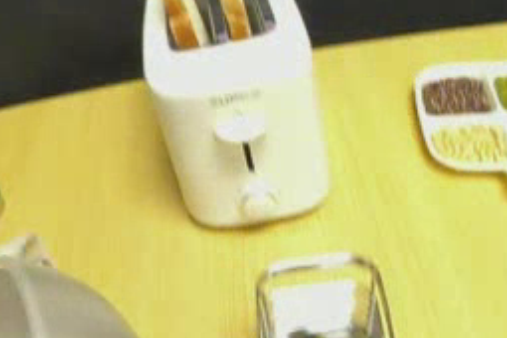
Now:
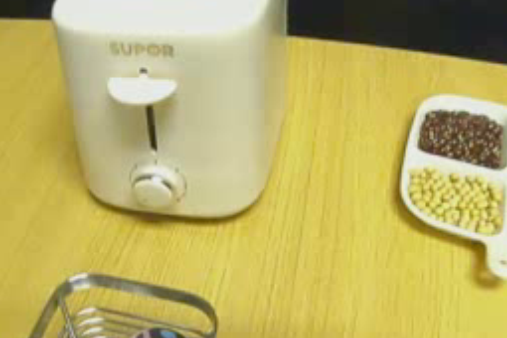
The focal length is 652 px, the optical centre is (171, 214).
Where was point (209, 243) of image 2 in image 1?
[306, 232]
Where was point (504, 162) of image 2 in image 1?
[493, 105]
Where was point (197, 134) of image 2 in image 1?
[285, 149]
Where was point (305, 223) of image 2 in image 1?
[375, 196]
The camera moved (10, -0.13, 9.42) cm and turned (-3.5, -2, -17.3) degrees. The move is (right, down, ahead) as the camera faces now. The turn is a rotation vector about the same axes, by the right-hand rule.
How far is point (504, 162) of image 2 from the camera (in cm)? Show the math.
Same point in image 1: (493, 105)
Lens distortion: too large to triangulate
Depth ≈ 40.4 cm
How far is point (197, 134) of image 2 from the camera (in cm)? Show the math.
Same point in image 1: (285, 149)
Lens distortion: too large to triangulate
Depth ≈ 36.2 cm
